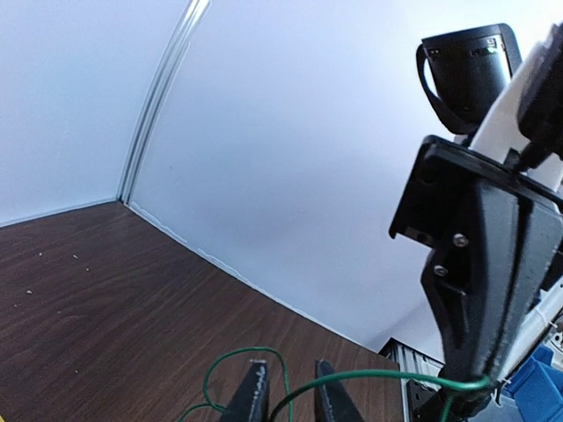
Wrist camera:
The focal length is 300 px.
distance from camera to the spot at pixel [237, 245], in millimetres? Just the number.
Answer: 615
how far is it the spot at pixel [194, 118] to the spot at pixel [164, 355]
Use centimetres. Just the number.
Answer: 47.1
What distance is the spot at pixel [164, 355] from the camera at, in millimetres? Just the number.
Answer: 317
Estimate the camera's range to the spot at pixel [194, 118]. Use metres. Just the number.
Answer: 0.586
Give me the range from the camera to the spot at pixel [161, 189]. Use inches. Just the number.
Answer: 25.1
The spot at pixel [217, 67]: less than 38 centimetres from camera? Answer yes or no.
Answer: no
